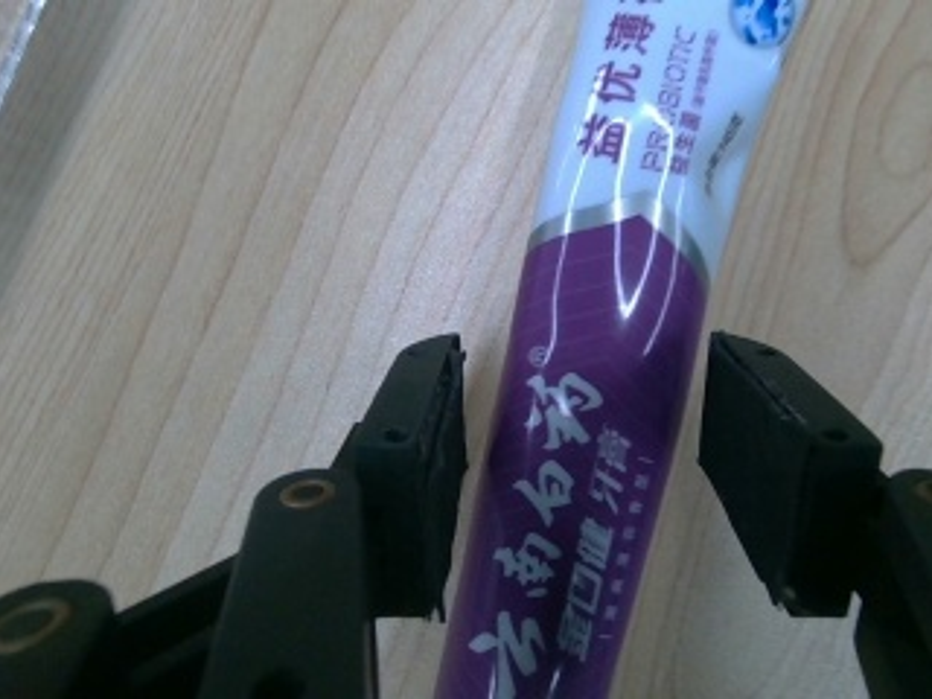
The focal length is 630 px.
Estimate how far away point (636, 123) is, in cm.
10.6
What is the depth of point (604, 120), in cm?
10.0
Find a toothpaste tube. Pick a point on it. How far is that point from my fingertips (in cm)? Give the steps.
Where the fingertips would meet: pixel (576, 386), depth ≈ 11.2 cm
Toothpaste tube: pixel (674, 71), depth ≈ 11.1 cm
Forward = object depth − fingertip depth = 11.1 − 11.2 = -0.1 cm
Right of the fingertips ≈ 1.7 cm
Down from the fingertips ≈ -5.5 cm
Straight-line distance = √(forward² + right² + down²) = √((-0.1)² + 1.7² + (-5.5)²) = 5.8 cm
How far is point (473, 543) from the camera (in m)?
0.091
